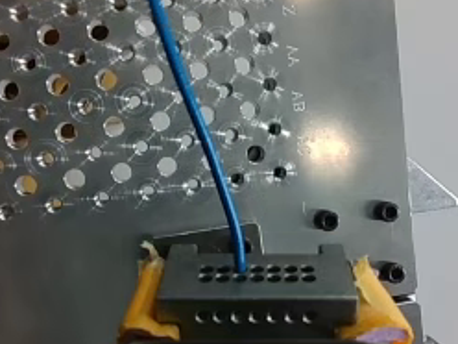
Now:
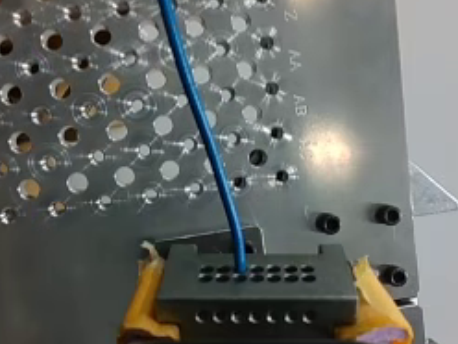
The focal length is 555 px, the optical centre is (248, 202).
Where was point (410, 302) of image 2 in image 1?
[409, 298]
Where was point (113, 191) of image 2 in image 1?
[110, 187]
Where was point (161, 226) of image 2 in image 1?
[159, 223]
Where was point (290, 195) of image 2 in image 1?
[288, 191]
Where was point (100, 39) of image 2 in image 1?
[97, 35]
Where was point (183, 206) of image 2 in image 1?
[181, 202]
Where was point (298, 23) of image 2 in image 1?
[296, 18]
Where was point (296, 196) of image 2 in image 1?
[294, 193]
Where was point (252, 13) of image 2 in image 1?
[249, 8]
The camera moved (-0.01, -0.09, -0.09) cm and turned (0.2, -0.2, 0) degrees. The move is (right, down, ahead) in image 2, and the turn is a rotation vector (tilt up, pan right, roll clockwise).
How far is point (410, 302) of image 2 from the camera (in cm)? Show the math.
In image 1: (409, 298)
Lens distortion: small
Without the rotation = (409, 298) rotated by (-0.2, 0.2, 0) degrees = (411, 300)
Disparity in y = 300 - 302 = -2 px, too small to triangulate
Estimated depth ≈ 27.5 cm
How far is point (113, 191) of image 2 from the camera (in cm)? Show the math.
In image 1: (110, 187)
Lens distortion: small
Without the rotation = (110, 187) rotated by (-0.2, 0.2, 0) degrees = (112, 189)
Disparity in y = 189 - 191 = -2 px, too small to triangulate
Estimated depth ≈ 24.4 cm
